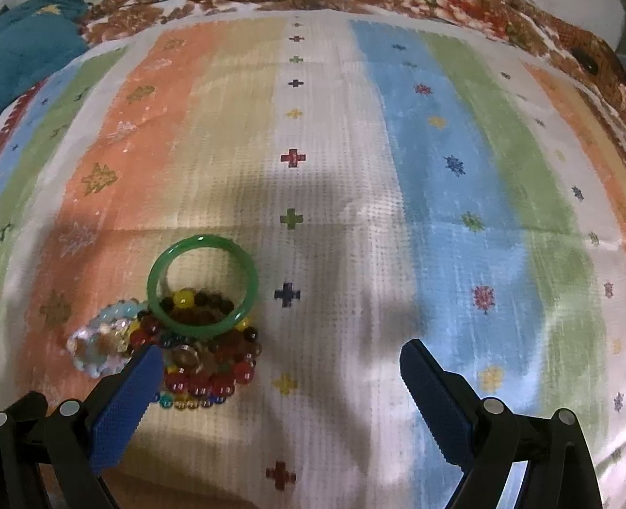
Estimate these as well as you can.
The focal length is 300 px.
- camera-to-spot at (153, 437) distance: 14 centimetres
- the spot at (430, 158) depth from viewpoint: 24 centimetres
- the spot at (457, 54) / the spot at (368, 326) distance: 44 centimetres
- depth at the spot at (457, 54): 34 centimetres
